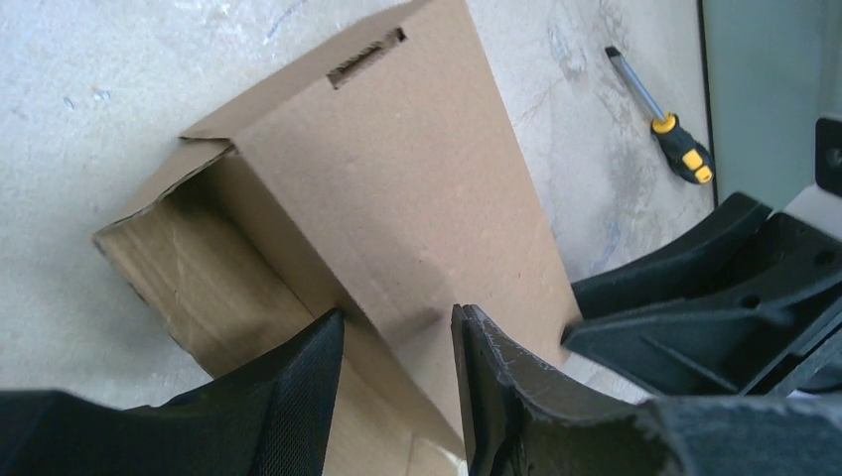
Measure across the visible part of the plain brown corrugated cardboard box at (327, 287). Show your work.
Real size ≈ 13.6 cm
Edge pixels: (204, 366), (523, 164)
Size in the image = √((523 − 204)² + (366 − 164)²) = 378 px
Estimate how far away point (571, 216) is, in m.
0.30
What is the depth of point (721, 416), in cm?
3.3
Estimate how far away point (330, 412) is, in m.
0.12
